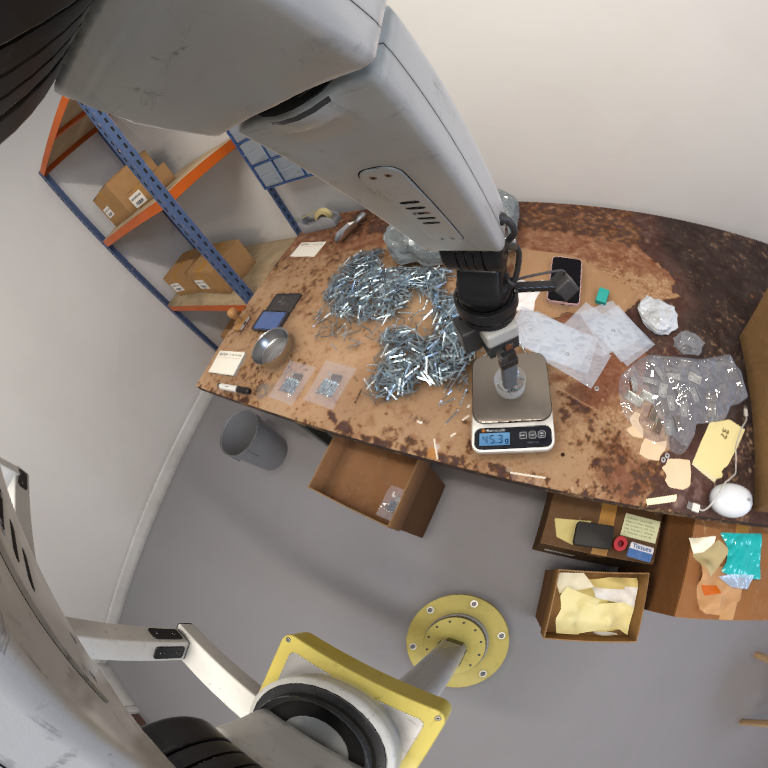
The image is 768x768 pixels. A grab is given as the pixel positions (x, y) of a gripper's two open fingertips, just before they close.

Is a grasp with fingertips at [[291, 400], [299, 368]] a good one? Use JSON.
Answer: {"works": true}

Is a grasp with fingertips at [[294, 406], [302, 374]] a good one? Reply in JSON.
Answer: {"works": false, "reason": "slips"}

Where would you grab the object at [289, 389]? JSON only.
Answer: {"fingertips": [[284, 396], [300, 368]]}

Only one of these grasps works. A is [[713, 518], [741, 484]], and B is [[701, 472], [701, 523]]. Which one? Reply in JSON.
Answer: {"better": "A", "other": "slips"}

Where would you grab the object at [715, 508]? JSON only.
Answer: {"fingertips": [[716, 521], [720, 478]]}

